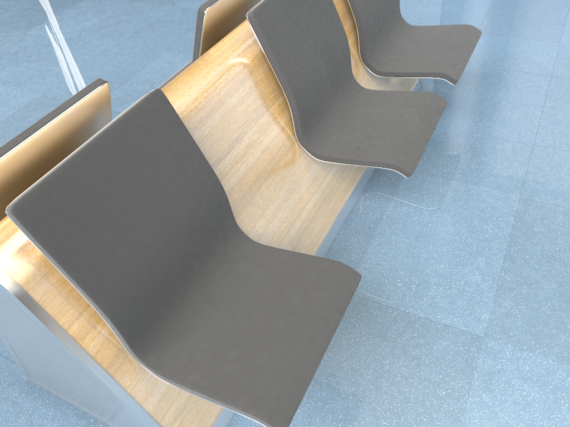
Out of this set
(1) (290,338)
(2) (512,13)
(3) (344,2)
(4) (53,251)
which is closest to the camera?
(4) (53,251)

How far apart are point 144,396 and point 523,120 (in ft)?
7.11

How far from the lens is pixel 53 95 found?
324 cm

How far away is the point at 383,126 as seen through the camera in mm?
1877

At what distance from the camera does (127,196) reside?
1175 mm

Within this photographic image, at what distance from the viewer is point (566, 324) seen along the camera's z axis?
1636 millimetres

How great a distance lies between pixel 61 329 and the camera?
3.64 feet

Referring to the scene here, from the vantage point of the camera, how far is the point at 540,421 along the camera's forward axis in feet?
4.67

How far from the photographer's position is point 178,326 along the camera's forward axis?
132cm

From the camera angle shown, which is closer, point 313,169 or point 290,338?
point 290,338

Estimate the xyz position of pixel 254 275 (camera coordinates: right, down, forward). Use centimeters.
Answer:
(-9, 18, 144)

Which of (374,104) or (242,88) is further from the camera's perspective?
(374,104)

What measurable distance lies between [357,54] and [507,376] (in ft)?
4.74

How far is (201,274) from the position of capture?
1.40 meters

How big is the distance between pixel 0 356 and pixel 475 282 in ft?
5.74

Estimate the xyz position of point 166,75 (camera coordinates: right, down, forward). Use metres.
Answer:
(-0.79, -0.91, 3.26)

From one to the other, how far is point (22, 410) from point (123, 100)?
199 cm

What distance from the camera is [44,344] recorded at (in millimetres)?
1243

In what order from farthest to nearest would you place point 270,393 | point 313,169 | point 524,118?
1. point 524,118
2. point 313,169
3. point 270,393

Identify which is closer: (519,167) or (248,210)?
(248,210)

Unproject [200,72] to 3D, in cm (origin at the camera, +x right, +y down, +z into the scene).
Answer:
(-26, -44, 153)

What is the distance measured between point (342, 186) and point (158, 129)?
3.32 ft

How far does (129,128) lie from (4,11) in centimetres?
435
